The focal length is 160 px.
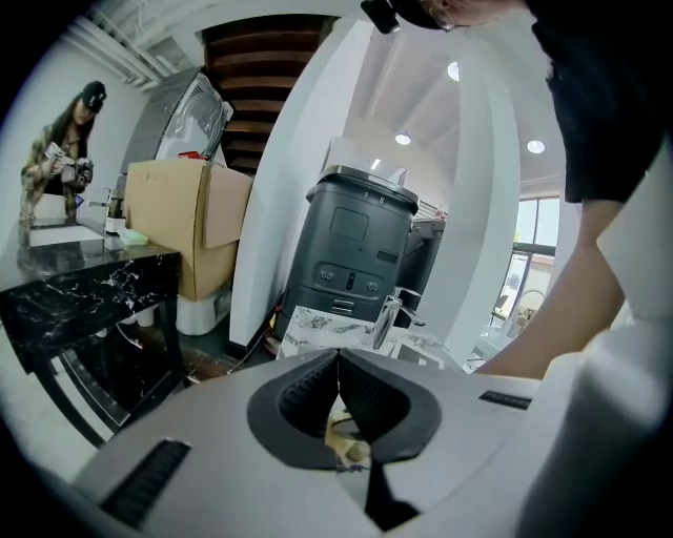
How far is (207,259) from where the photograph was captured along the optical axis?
0.458 metres

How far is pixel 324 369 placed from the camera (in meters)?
0.086

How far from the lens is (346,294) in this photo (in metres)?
0.744

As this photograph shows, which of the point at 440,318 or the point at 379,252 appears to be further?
the point at 379,252

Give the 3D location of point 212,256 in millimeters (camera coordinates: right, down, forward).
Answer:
(-435, -49, 481)

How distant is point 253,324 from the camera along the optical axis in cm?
73.6

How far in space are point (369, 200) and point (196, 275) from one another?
744mm

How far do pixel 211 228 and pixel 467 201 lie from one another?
944 mm

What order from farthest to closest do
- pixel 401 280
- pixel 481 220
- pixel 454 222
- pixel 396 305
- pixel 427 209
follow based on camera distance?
pixel 427 209 > pixel 401 280 > pixel 454 222 > pixel 481 220 > pixel 396 305

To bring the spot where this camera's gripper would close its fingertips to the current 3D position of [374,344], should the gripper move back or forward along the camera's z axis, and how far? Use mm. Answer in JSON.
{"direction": "forward", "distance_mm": 270}

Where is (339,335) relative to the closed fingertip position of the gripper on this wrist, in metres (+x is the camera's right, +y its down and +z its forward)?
(0.001, 0.121, 0.298)

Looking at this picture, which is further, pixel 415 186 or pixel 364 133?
pixel 415 186

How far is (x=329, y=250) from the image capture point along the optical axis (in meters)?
0.704

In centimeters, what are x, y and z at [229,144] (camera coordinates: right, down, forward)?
(-145.0, -173.1, 158.6)

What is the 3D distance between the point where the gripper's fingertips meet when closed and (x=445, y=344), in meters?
0.590

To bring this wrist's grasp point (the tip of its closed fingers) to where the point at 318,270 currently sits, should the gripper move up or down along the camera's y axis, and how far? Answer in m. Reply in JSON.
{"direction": "up", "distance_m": 0.054}

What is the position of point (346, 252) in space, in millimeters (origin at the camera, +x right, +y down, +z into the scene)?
(47, -81, 709)

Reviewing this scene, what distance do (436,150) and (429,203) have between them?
1850mm

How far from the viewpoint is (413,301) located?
0.932 metres

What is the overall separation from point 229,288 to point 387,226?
1131mm

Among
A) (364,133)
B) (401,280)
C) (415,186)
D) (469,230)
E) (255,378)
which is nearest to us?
(255,378)

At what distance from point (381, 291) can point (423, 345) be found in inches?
14.15

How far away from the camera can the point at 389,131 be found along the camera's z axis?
3.842 metres

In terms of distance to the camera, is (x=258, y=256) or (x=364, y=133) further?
(x=364, y=133)

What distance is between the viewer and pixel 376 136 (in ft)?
12.756

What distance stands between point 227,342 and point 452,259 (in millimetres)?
1095

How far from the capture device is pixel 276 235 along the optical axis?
775mm
